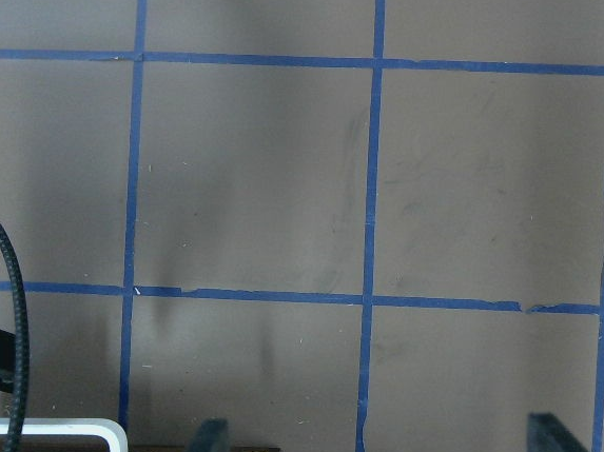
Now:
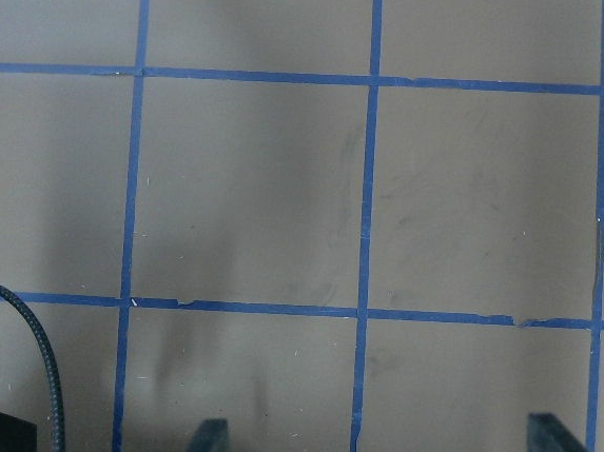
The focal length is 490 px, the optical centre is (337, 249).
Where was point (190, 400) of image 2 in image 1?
[195, 389]
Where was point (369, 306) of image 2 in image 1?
[375, 292]
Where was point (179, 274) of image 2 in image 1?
[182, 262]
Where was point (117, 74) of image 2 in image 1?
[116, 59]
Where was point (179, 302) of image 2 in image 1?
[183, 291]
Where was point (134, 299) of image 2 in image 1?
[137, 288]
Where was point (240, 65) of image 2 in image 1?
[242, 49]
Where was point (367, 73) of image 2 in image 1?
[370, 55]
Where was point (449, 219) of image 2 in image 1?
[455, 204]
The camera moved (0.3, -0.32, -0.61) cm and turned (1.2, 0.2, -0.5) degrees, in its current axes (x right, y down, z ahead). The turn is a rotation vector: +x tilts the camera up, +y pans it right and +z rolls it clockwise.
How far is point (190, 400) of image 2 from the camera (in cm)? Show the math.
In image 1: (195, 389)
Lens distortion: small
Corrected for the turn = (195, 389) rotated by (-1.2, -0.2, 0.5) degrees = (191, 399)
Shift in x = 191 - 190 = 1 px, too small to triangulate
Estimated depth ≈ 50.2 cm
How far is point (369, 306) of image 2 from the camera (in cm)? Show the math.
In image 1: (375, 292)
Lens distortion: small
Corrected for the turn = (375, 292) rotated by (-1.2, -0.2, 0.5) degrees = (373, 303)
Shift in x = 373 - 369 = 4 px, too small to triangulate
Estimated depth ≈ 50.1 cm
